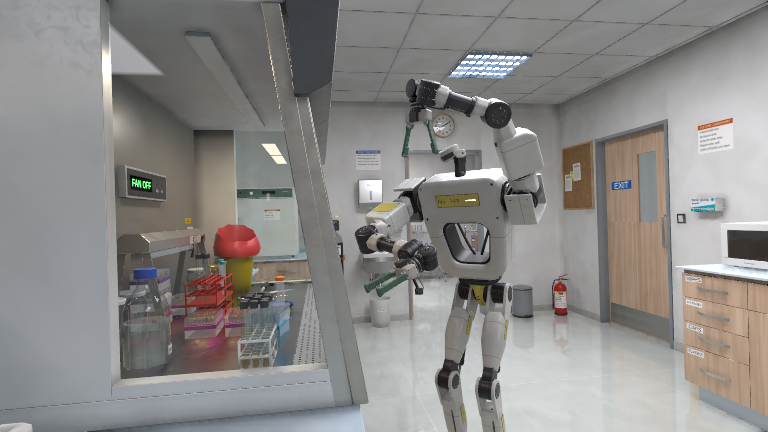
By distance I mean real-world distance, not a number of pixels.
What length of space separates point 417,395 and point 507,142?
6.894 feet

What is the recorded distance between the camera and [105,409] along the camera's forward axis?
818mm

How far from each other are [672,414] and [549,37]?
283.3 centimetres

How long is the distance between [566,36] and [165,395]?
3645mm

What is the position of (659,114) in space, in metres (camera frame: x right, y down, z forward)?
(2.568, -0.946, 3.872)

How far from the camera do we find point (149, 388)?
2.724 feet

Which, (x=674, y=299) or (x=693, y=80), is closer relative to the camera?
(x=693, y=80)

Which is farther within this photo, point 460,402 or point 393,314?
point 393,314

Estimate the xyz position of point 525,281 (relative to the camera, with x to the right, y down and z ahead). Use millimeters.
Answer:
(1833, 849, 5380)

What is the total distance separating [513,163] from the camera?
5.391 ft

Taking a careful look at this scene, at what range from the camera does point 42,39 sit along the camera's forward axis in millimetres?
804

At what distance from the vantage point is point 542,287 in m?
5.416

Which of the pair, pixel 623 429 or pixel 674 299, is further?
pixel 674 299

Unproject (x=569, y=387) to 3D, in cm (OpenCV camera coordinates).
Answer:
(135.7, 125.5, 303.9)

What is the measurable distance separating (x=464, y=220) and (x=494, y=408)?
2.732 feet

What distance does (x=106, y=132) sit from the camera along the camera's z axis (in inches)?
32.68

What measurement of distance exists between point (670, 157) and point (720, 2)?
133.0 cm

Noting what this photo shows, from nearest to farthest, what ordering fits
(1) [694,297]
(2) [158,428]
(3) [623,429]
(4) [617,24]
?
1. (2) [158,428]
2. (3) [623,429]
3. (1) [694,297]
4. (4) [617,24]

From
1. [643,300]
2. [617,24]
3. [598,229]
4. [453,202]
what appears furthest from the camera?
[598,229]

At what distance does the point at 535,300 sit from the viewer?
17.717 ft

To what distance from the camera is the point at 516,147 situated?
161.8 cm

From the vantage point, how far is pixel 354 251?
5.046 m

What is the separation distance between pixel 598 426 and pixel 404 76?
3.355 m
